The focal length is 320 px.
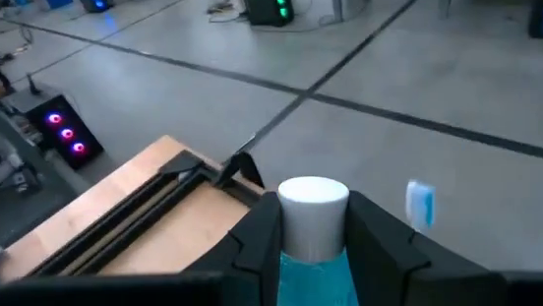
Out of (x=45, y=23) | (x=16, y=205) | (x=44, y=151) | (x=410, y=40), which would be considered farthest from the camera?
(x=45, y=23)

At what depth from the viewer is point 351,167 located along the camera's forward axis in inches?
63.95

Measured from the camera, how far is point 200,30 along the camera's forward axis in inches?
149.29

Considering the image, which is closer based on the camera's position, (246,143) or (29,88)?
(246,143)

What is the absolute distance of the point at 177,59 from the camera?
3.280 m

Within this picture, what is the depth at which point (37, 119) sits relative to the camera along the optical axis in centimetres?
197.0

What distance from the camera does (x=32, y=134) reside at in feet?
6.742

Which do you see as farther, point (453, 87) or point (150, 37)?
point (150, 37)

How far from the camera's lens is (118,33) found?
14.759 ft

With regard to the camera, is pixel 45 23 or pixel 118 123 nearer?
pixel 118 123

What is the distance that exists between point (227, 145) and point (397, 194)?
3.517 ft

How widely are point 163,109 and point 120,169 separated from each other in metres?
2.079

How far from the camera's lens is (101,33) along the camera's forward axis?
4.624 meters

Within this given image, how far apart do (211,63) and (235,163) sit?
2698 millimetres

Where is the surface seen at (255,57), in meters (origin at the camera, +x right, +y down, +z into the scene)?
(-0.143, -0.859, 2.874)

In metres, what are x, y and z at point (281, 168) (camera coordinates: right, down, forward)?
(0.058, 0.086, 1.753)

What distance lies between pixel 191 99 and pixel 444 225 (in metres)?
2.030

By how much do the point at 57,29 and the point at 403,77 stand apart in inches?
218.62

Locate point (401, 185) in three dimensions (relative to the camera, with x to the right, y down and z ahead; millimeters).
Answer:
(609, 151, 1462)

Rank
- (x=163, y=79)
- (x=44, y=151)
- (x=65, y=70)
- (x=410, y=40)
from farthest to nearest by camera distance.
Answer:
(x=65, y=70), (x=163, y=79), (x=410, y=40), (x=44, y=151)

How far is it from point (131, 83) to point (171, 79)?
1.549 ft

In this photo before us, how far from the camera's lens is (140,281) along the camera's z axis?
0.112ft

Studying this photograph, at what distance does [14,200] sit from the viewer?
1.846 meters
